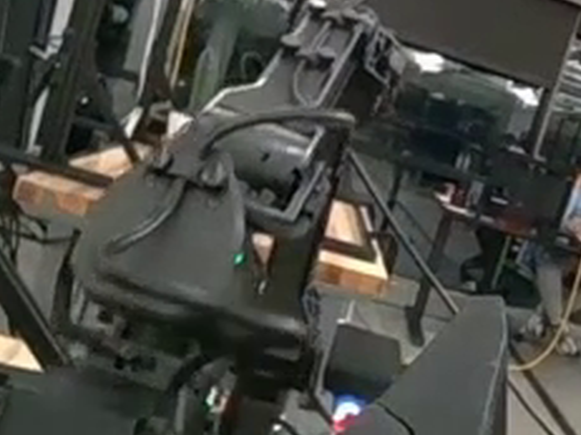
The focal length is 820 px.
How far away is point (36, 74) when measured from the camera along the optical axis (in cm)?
246.4

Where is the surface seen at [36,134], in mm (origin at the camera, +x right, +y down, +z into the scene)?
(-649, -224, 2384)

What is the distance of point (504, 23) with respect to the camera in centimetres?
447.4

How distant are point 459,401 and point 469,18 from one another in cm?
465.6

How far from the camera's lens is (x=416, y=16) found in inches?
177.12

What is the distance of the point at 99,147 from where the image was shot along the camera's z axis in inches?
93.47

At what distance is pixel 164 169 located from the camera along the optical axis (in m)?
0.38

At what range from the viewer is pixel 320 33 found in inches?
21.14

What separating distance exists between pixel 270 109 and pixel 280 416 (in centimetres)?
40.8

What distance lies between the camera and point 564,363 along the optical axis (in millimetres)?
4194

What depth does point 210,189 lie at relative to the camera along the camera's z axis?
1.233ft

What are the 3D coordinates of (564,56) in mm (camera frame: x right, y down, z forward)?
(1563, -930, 4482)

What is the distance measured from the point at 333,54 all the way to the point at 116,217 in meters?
0.22

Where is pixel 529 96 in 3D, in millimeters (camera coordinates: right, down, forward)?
(1353, -691, 4494)

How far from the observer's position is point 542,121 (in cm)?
450.8

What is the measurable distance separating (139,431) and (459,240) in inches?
169.81

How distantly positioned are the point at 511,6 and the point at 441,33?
43.7cm
